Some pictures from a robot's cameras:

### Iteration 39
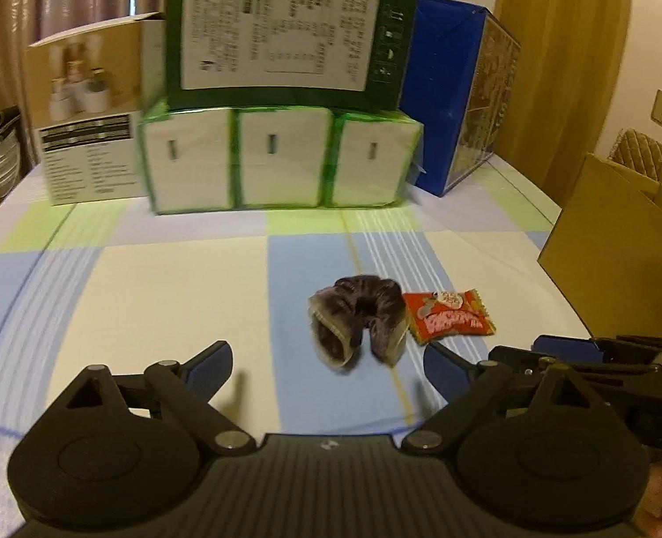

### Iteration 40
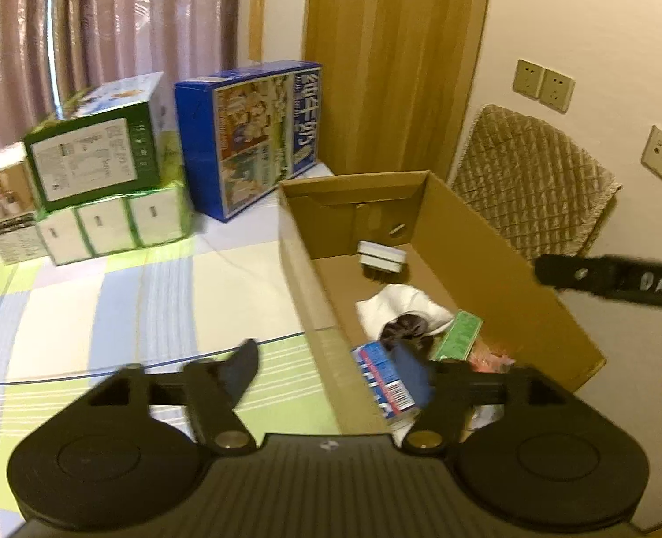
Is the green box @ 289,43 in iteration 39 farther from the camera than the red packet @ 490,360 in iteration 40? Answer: No.
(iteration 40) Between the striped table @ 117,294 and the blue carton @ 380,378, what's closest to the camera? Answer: The blue carton.
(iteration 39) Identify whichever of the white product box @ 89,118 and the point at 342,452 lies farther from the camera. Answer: The white product box @ 89,118.
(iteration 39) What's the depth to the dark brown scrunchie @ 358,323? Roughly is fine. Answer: 18 centimeters.
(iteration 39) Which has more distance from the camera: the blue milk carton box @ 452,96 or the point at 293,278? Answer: The blue milk carton box @ 452,96.
